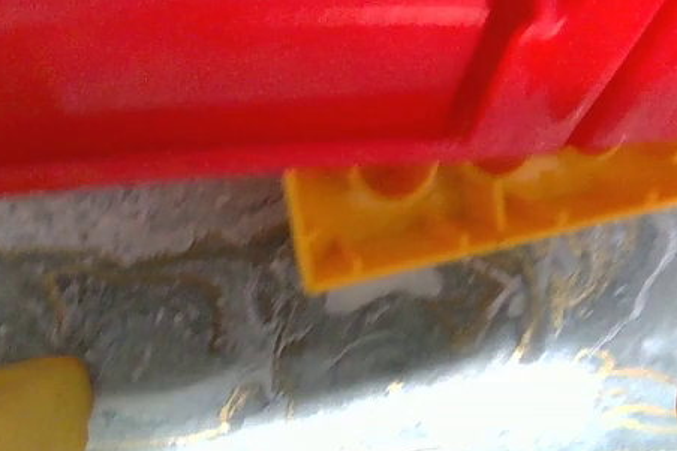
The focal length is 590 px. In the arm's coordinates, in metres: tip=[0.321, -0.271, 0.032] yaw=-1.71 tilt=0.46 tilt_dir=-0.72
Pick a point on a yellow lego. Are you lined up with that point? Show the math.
Yellow lego: pixel (367, 222)
Where the gripper would land: (360, 354)
Error right in the picture ≈ -0.004 m
Error up in the picture ≈ 0.028 m
Picture right, in the arm's axes = (cos(yaw), sin(yaw)) = (cos(-1.71), sin(-1.71)) = (-0.139, -0.990)
Picture up, in the arm's axes = (-sin(yaw), cos(yaw)) = (0.990, -0.139)
Move = error right * picture right + error up * picture up = -0.004 * (-0.139, -0.990) + 0.028 * (0.990, -0.139) = (0.028, 0.000) m
New position = tip + move = (0.321, -0.271) + (0.028, 0.000) = (0.349, -0.271) m
Length of the move = sqrt(0.028^2 + 0.000^2) = 0.028 m
Lined up (within 0.02 m)? 0.028 >= 0.02, so no
